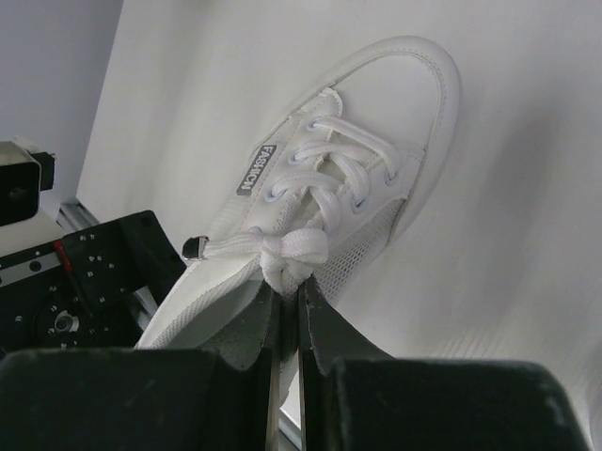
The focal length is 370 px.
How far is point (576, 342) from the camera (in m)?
0.224
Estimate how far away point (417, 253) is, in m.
0.292
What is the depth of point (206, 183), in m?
0.470
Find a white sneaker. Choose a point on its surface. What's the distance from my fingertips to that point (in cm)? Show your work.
Where the fingertips would meet: at (291, 278), depth ≈ 14.9 cm
White sneaker: at (340, 178), depth ≈ 14.3 cm
Forward = object depth - fingertip depth = 14.3 - 14.9 = -0.6 cm
Right of the fingertips ≈ 1.9 cm
Down from the fingertips ≈ -3.9 cm
Total distance = sqrt(forward^2 + right^2 + down^2) = sqrt((-0.6)^2 + 1.9^2 + (-3.9)^2) = 4.4 cm
